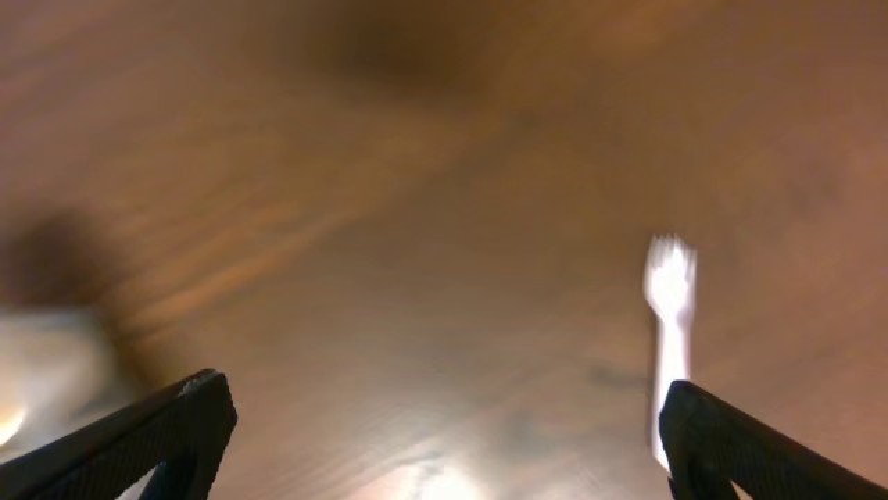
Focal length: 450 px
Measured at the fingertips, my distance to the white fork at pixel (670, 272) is 27 centimeters.
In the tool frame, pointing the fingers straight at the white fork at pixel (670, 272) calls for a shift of 16 centimeters to the right and 8 centimeters down.
